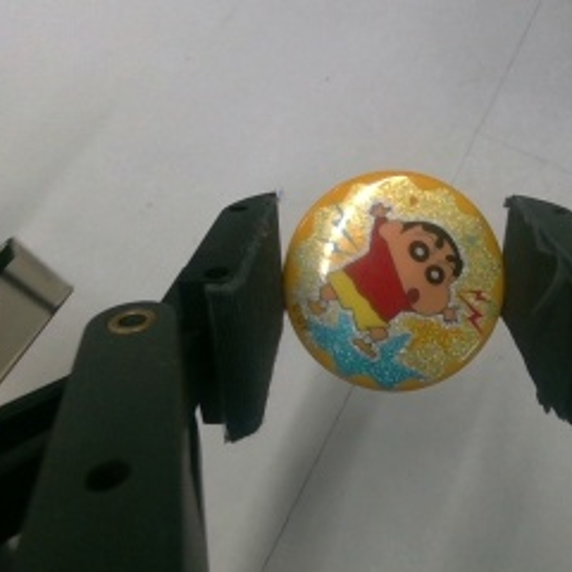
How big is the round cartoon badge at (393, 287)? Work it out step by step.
Real size ≈ 4.0 cm
Edges: (393, 172), (393, 389)
Size in pixels = 389 - 172 = 217 px
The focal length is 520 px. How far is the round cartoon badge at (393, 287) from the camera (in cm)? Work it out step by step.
Depth = focal length · real size / size in pixels = 520 · 4.0 / 217 = 9.6 cm
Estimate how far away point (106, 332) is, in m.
0.07
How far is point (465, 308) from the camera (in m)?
0.09
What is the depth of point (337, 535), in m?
0.14
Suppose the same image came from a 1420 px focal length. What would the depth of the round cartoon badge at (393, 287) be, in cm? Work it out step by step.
Depth = focal length · real size / size in pixels = 1420 · 4.0 / 217 = 26.2 cm
